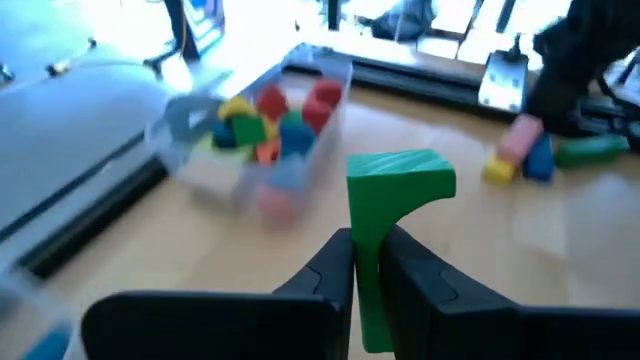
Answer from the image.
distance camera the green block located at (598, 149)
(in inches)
13.5 inches
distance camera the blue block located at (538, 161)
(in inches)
13.4 inches
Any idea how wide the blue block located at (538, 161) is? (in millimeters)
27 millimeters
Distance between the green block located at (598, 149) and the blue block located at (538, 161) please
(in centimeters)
6.9 centimeters
